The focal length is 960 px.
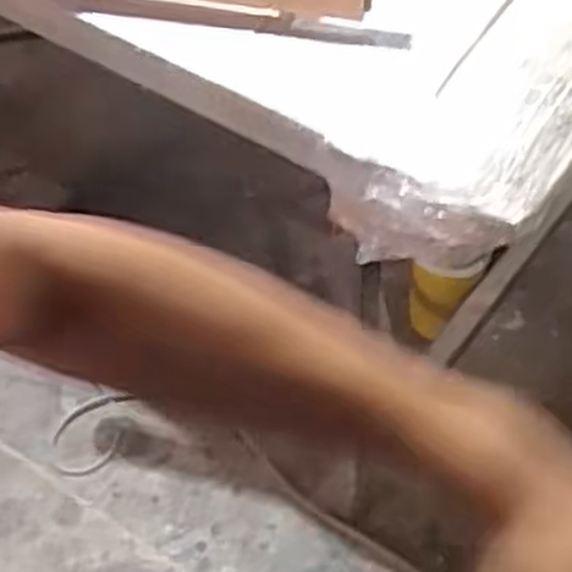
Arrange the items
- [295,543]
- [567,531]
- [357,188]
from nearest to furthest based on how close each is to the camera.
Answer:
[567,531]
[357,188]
[295,543]

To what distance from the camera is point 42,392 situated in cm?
166.7

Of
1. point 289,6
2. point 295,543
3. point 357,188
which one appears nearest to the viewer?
point 357,188

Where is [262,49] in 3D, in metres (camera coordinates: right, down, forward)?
(-0.025, -0.252, 1.012)

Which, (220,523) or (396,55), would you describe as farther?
(220,523)

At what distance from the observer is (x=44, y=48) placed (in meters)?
2.256

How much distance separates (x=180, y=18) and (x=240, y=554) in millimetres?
821

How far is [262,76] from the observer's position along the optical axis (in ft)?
3.474

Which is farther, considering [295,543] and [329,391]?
[295,543]

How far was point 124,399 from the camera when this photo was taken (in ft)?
5.384

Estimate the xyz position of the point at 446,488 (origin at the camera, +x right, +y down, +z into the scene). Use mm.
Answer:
(233, 291, 1413)

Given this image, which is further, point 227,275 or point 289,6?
point 289,6

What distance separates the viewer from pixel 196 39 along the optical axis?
1.043 metres

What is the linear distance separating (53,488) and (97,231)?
123.1 centimetres

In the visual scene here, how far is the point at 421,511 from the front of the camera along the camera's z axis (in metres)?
1.418

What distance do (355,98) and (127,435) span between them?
82.2 cm

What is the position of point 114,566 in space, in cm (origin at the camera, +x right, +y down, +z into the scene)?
(-25.5, 41.7, 149.1)

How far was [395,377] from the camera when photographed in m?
0.423

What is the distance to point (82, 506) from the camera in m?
1.554

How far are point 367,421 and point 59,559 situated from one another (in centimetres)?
119.8

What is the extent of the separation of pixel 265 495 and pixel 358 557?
17.4cm

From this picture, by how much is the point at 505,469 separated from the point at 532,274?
1522 millimetres

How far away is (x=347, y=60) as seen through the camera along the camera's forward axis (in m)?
0.987
